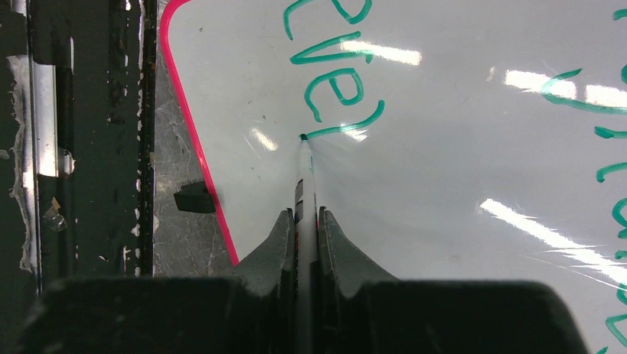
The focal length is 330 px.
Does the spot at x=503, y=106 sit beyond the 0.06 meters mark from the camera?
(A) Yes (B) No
A

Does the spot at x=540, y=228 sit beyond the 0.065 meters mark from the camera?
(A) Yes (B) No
A

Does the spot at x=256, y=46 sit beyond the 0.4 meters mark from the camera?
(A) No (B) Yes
A

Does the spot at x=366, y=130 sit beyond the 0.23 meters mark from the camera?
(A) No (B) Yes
A

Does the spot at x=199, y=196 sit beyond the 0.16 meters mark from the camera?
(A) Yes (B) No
A

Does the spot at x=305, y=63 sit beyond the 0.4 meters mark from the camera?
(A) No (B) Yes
A

